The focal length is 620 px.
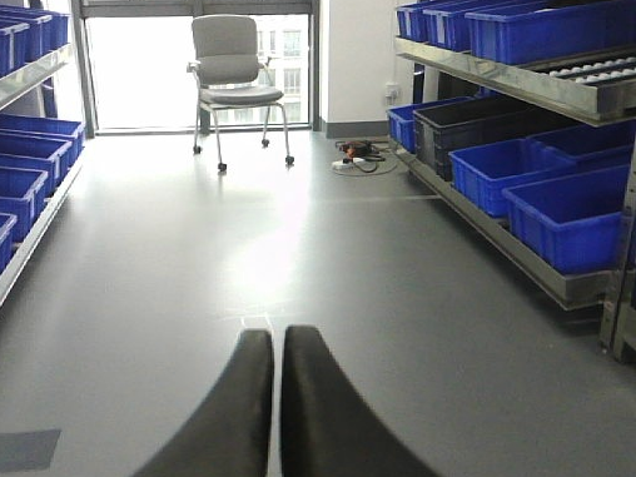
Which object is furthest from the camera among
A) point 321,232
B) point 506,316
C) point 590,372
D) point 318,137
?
point 318,137

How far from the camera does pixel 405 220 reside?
284.2 cm

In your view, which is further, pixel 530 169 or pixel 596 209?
pixel 530 169

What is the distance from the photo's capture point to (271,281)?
2.290 meters

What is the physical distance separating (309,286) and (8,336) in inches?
40.00

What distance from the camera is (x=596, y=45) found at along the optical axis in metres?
2.027

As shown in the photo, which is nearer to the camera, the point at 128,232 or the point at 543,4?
the point at 543,4

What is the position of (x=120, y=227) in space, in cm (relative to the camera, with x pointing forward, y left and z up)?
(278.0, 90.3, 5.1)

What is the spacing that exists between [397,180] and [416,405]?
192.3 centimetres

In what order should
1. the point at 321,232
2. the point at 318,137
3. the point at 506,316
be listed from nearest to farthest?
the point at 506,316, the point at 321,232, the point at 318,137

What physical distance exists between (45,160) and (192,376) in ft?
4.029

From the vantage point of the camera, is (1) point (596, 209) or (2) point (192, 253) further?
(2) point (192, 253)

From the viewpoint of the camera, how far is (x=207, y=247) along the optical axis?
2573mm

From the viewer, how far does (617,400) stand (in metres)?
1.662

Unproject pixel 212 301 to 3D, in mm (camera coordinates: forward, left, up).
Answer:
(2139, 369, -218)

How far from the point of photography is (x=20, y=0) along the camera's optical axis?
300.7 cm

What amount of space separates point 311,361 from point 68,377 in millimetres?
1805

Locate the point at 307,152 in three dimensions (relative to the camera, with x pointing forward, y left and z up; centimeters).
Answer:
(397.0, 6.9, 55.9)

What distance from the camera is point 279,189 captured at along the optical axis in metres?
3.290

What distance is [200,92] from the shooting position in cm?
374.0

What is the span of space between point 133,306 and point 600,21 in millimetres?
1785

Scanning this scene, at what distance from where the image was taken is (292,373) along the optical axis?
0.101 meters

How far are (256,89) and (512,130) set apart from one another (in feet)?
5.673
